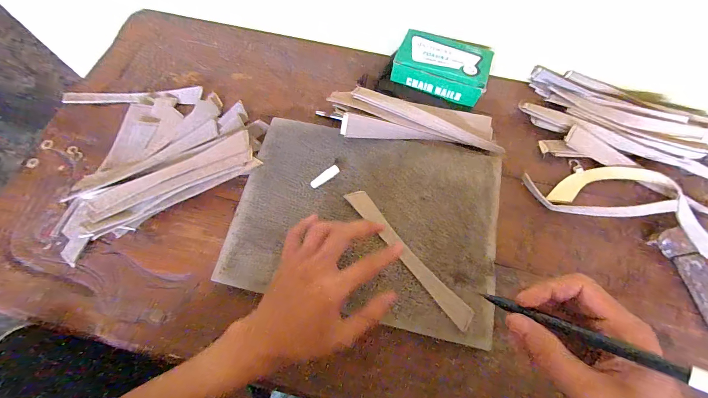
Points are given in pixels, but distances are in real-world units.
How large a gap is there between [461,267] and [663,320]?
221mm

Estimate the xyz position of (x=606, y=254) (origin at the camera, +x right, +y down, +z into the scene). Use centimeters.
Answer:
(28.4, 6.2, 34.9)

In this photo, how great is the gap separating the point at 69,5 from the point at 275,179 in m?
0.833

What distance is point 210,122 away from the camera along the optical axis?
402mm

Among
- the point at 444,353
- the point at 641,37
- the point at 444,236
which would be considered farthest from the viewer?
the point at 641,37

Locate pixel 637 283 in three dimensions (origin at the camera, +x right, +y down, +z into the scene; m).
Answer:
(0.311, 0.093, 0.340)

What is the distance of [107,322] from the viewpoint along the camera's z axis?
32.8cm

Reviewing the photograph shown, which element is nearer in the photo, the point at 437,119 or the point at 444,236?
the point at 444,236

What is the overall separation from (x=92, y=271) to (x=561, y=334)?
0.441 m

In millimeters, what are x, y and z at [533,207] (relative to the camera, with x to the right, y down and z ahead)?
(214, 11, 370)

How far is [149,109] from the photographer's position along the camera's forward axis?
0.403m

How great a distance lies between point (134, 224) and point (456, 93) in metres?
0.415

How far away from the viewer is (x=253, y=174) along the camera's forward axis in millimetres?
368

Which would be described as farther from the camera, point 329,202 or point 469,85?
point 469,85

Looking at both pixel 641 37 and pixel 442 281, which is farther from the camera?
pixel 641 37

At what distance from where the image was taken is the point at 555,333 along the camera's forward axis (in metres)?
0.207

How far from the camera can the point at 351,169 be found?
0.375 meters

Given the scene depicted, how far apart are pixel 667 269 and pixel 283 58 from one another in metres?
0.547

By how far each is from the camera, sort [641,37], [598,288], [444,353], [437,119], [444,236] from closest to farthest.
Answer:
[598,288]
[444,353]
[444,236]
[437,119]
[641,37]

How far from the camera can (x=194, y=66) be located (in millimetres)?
450

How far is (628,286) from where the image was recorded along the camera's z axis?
1.111ft

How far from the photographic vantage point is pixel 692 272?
13.20 inches

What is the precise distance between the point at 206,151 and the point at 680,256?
1.819 ft
